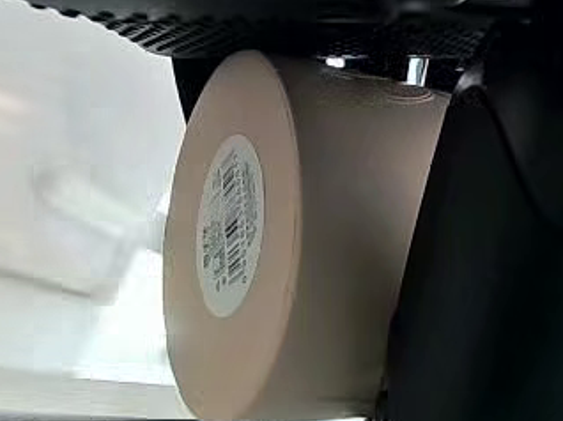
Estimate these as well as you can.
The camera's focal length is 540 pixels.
### Which sits closer to the camera, the spot at (523, 121) or the spot at (223, 374), in this frame? Answer in a sentence.
Of the spot at (223, 374) and the spot at (523, 121), the one nearer the lens is the spot at (523, 121).

### Taking 38 millimeters as the threshold, is the spot at (222, 361) beyond it from the camera?
yes

### Need depth of the spot at (505, 4) from the camera. [mm] Answer in a sentence.
Along the camera's viewing axis, the spot at (505, 4) is 59 millimeters out.

### Compute the depth of the spot at (427, 397) in camera coordinates. [mm] Answer in a sentence.
The camera's distance to the spot at (427, 397) comes out to 71 millimeters.

### is the spot at (333, 347) closer than 100 millimeters to the camera
yes

### Could you estimate how far the spot at (388, 363) is from the camera, in mm? Answer in a sentence.
The distance from the camera to the spot at (388, 363) is 79 millimeters.

